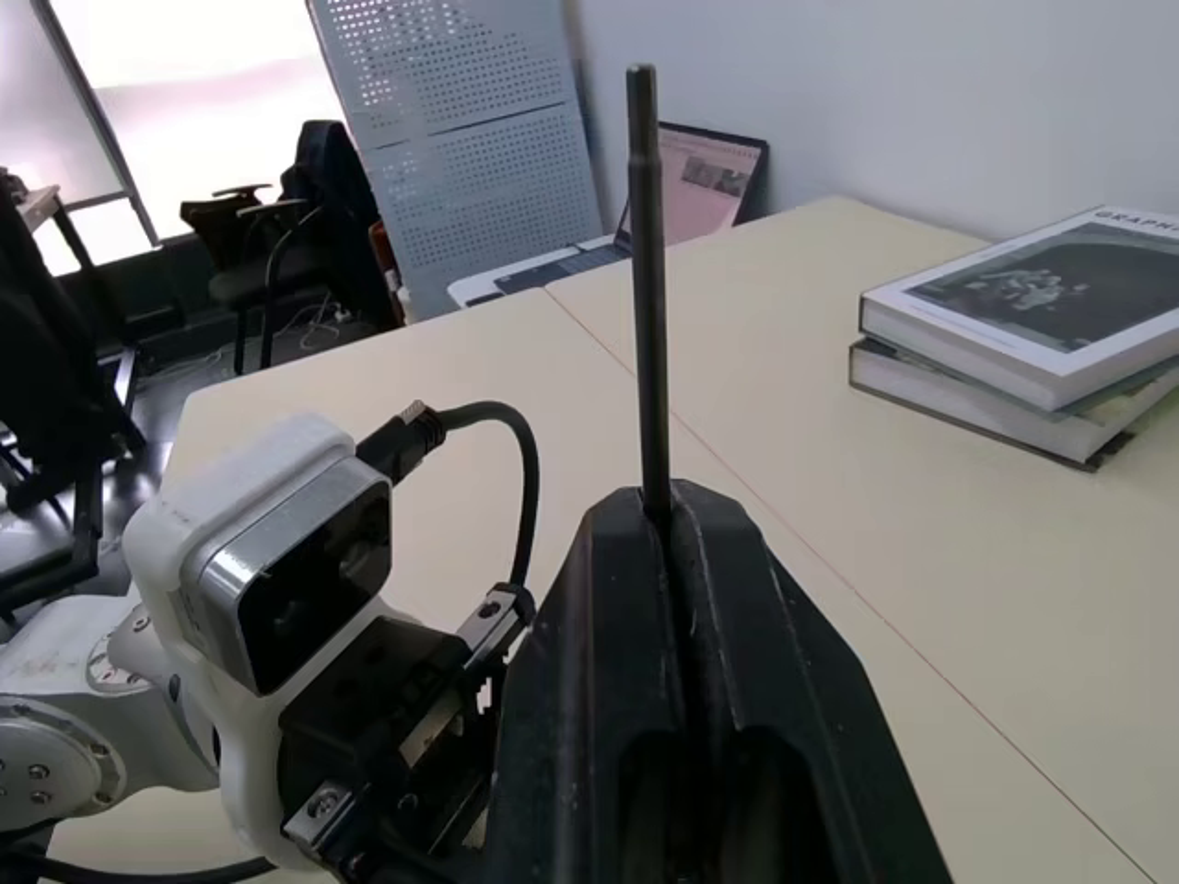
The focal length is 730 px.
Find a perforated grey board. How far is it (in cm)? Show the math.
Position in the image: (463, 139)
Endpoints: (361, 161), (575, 87)
Apparent size = sqrt((575 - 361)**2 + (161 - 87)**2) = 226 px
True size ~ 43.7 cm
Distance from the camera = focal length * true size / apparent size = 730 * 43.7 / 226 = 141.2 cm
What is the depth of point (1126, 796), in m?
0.261
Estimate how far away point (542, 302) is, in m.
0.751
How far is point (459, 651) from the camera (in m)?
0.175
